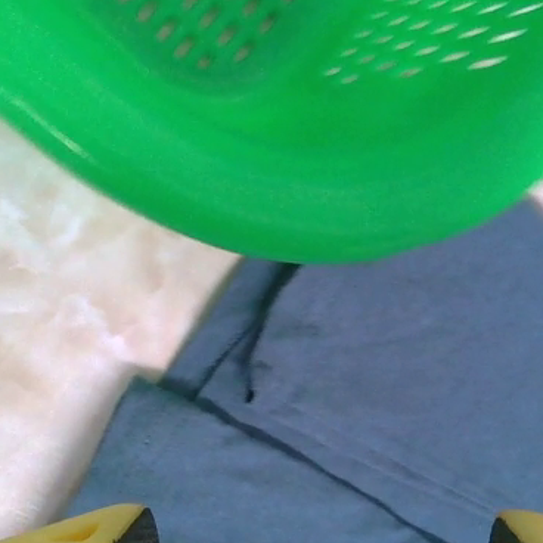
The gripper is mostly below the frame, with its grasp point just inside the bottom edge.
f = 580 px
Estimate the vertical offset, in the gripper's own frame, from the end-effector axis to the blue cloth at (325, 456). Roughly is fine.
6 centimeters down
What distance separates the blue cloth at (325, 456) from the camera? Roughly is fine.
21 centimeters
